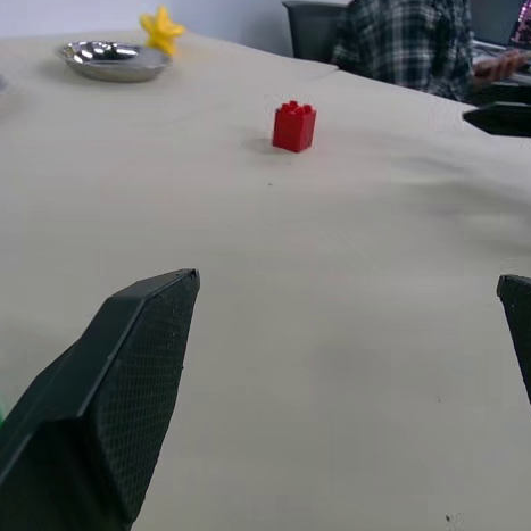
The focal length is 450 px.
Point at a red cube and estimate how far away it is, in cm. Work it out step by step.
Location: (293, 127)
Endpoints: (291, 150), (297, 103)
Size in the image = √((297 - 291)² + (150 - 103)²) = 47 px
Physical size ≈ 4.7 cm
Depth = focal length × physical size / size in the image = 450 × 4.7 / 47 = 45.0 cm
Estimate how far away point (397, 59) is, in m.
1.162
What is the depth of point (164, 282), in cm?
8.8
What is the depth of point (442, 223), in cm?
37.4
